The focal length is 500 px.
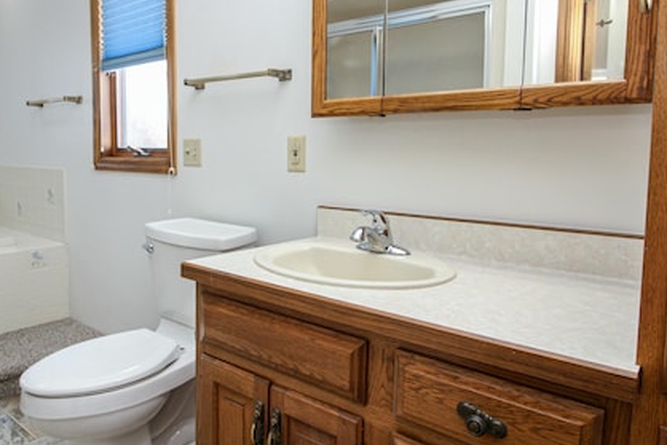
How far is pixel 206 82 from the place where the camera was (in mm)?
1795

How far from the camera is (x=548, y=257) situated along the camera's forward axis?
1185mm

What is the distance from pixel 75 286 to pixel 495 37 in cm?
238

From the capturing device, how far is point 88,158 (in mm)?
2391

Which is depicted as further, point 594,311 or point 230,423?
point 230,423

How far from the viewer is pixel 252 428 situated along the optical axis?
112 cm

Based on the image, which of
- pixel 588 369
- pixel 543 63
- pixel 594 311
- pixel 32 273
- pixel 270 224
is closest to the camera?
pixel 588 369

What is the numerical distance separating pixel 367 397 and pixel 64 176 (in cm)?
226

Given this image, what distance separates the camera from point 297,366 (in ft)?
3.37

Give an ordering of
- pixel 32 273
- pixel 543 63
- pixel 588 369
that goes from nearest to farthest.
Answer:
1. pixel 588 369
2. pixel 543 63
3. pixel 32 273

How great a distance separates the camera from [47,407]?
4.45 feet

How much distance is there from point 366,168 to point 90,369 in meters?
1.01

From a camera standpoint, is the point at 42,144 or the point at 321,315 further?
the point at 42,144

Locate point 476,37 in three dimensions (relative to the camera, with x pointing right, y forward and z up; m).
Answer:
(0.35, 1.23, 0.45)

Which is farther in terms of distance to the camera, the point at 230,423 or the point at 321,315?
the point at 230,423

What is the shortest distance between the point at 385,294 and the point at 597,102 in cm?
59

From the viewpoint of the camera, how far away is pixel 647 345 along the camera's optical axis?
2.20 ft

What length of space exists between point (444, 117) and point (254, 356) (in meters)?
0.77

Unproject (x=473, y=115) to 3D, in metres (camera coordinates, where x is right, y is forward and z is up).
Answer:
(0.35, 1.28, 0.27)

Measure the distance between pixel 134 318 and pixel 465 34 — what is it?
6.01 ft

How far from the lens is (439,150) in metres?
1.35

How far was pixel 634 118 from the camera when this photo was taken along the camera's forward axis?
108 centimetres

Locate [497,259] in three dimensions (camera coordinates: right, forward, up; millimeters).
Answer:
(393, 1256, -86)
